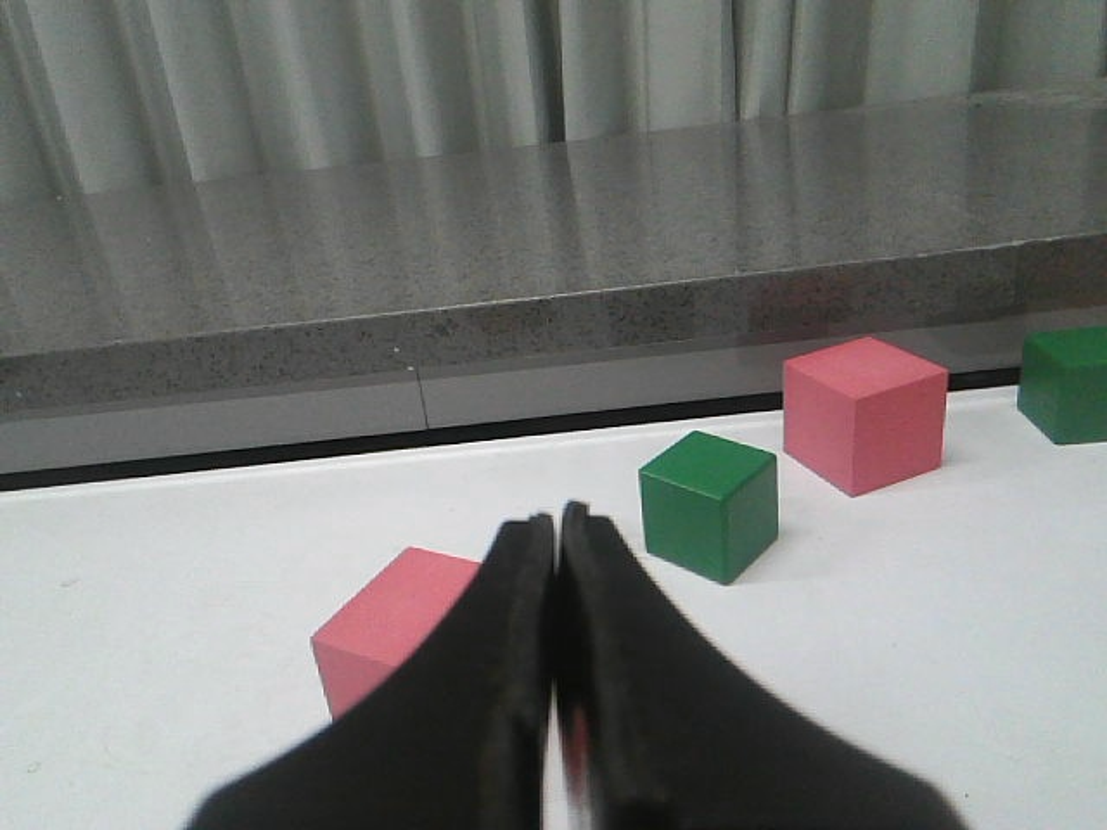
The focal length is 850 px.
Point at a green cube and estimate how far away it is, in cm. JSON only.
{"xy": [710, 488], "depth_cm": 39.2}
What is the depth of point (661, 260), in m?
0.559
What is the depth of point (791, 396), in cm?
48.5
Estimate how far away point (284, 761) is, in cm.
6.5
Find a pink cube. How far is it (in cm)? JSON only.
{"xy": [862, 398], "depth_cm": 43.4}
